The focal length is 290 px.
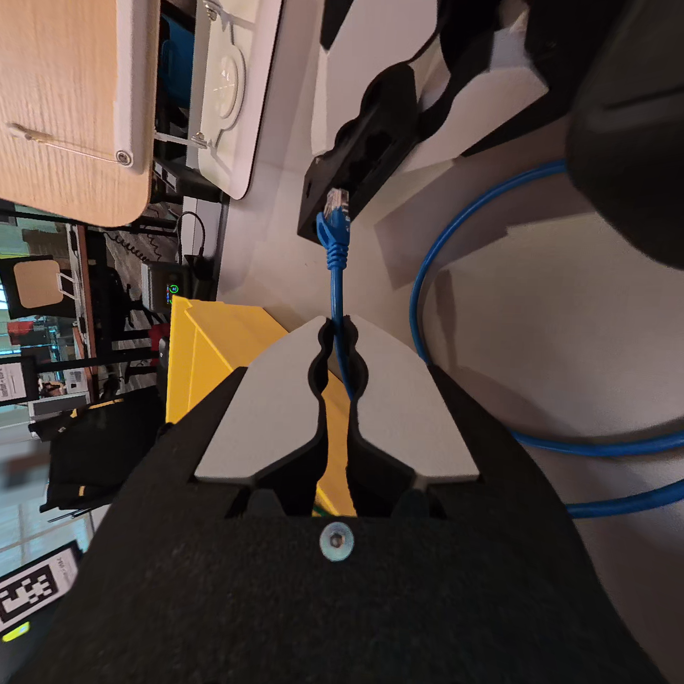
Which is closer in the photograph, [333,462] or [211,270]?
[333,462]

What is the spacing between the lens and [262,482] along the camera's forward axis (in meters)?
0.062

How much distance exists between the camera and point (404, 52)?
0.098 m

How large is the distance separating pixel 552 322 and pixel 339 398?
168 millimetres

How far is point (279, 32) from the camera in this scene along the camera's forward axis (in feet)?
0.960

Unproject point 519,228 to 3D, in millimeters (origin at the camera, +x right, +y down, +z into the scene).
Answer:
(105, -67, 169)

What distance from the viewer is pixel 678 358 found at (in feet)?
0.433

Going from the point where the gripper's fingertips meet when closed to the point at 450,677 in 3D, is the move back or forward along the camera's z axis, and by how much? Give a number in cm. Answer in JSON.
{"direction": "back", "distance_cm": 10.6}

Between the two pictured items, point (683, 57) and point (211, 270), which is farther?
point (211, 270)

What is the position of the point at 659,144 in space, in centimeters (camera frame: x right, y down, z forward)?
(3.2, -2.0, 2.9)

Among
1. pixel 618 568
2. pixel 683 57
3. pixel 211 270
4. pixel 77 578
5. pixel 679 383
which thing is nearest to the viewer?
pixel 683 57

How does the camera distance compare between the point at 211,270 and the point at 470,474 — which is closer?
the point at 470,474

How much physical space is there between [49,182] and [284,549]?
0.398 m

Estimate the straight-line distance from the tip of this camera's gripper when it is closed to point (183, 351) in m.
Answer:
0.281

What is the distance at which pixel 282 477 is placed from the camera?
66 mm

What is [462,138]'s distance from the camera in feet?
0.419

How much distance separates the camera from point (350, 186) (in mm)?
148

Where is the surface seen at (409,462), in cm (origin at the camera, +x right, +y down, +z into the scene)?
(1.5, 2.8, 6.5)

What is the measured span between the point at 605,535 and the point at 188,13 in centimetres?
290.1

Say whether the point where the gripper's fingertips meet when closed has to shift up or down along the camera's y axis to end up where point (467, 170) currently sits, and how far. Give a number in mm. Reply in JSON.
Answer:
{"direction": "up", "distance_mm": 101}

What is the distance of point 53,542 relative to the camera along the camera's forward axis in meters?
3.758

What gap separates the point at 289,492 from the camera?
0.229 feet

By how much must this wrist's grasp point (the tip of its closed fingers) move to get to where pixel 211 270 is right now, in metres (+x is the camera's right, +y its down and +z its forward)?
(-0.216, -0.108, 0.335)

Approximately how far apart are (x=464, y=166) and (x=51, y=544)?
5.900 meters

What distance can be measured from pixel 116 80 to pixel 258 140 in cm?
13.5

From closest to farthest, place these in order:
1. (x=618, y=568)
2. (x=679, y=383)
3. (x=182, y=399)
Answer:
(x=679, y=383) → (x=618, y=568) → (x=182, y=399)

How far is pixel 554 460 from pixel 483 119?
183 mm
